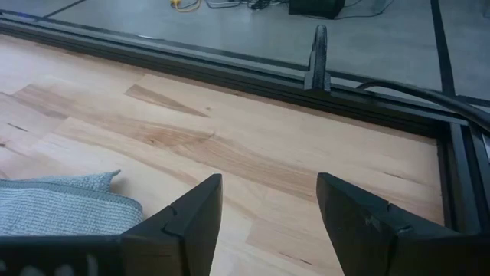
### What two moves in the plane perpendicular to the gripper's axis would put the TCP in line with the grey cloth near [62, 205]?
12.9 cm to the left, then 4.1 cm down

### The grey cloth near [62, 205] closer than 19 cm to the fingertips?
yes

